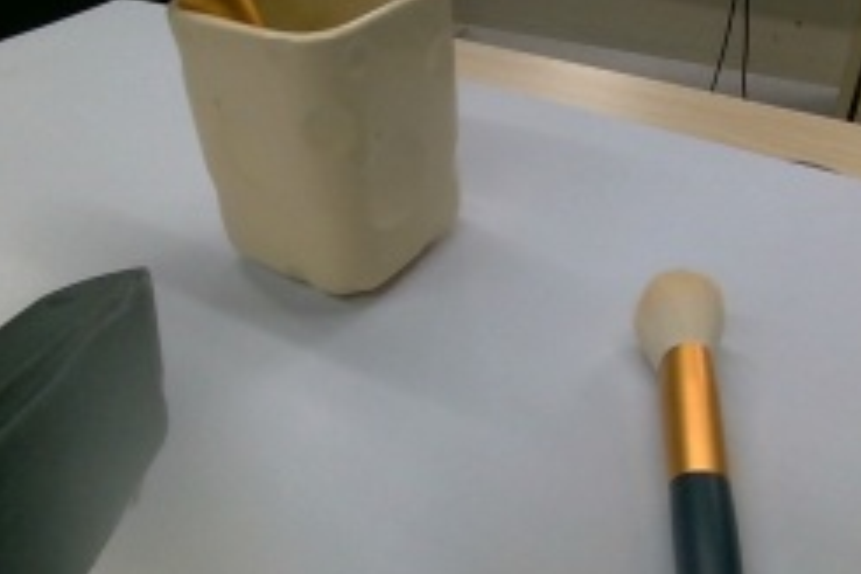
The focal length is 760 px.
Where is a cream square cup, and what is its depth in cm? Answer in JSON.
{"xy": [320, 92], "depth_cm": 24.1}
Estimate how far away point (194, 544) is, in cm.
21.4
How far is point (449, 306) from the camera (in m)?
0.29
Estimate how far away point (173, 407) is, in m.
0.26
